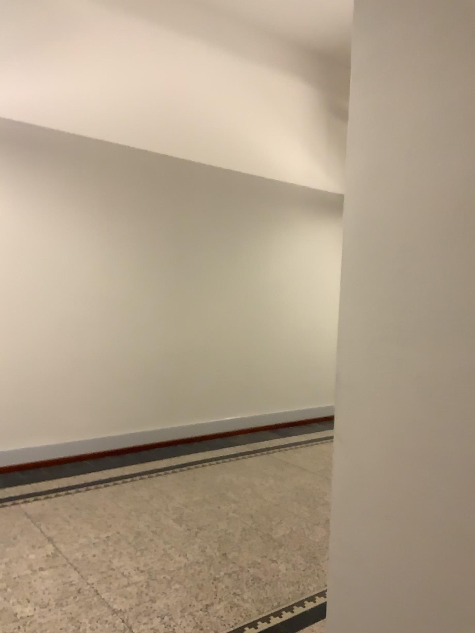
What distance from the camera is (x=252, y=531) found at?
351cm

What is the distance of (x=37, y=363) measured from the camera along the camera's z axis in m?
4.69

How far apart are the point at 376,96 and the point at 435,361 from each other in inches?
36.1

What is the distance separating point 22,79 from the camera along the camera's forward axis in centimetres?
449

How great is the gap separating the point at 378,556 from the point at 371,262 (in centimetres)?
98

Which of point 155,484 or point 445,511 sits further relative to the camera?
point 155,484

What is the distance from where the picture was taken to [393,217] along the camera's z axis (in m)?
1.75

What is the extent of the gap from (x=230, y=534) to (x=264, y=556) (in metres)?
0.34

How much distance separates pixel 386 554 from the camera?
1.74 meters

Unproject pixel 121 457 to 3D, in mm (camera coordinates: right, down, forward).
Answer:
(-1069, 1371, 4930)

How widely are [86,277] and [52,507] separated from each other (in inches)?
81.0

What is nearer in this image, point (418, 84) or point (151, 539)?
point (418, 84)

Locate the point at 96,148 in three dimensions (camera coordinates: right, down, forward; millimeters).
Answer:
(-1310, -1509, 4977)

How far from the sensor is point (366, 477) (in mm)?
1812

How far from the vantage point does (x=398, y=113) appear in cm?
174

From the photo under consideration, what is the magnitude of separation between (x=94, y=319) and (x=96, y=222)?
2.97ft

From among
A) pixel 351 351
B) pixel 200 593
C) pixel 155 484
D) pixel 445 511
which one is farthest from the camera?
pixel 155 484

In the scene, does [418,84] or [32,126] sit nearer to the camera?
[418,84]

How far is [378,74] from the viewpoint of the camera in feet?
5.99

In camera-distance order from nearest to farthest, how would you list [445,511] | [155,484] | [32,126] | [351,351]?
[445,511] < [351,351] < [155,484] < [32,126]

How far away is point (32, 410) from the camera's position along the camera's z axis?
4.68m

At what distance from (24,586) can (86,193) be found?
3324 millimetres

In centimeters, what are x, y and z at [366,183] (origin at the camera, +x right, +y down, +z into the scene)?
(45, -44, 184)
